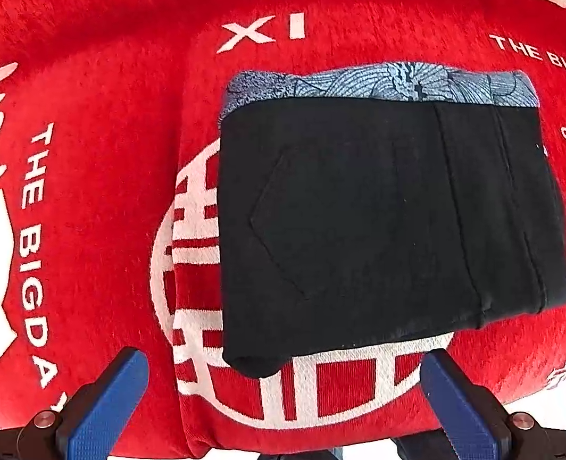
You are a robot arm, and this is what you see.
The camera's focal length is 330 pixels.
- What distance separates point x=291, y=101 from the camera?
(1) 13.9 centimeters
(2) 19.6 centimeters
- 2
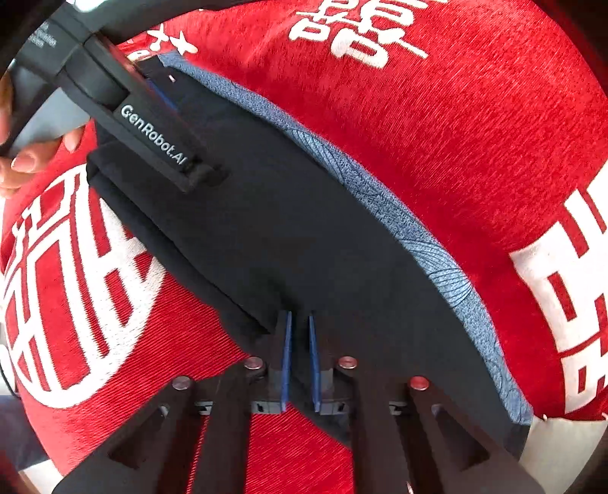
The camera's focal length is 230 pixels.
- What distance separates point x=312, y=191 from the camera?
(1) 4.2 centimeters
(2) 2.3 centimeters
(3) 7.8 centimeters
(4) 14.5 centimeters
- 4
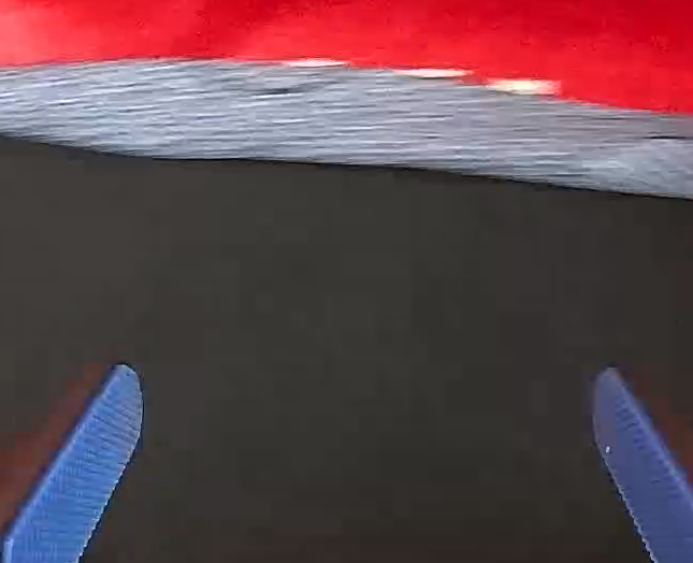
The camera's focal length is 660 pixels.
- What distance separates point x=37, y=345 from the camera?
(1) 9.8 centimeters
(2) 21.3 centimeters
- 2
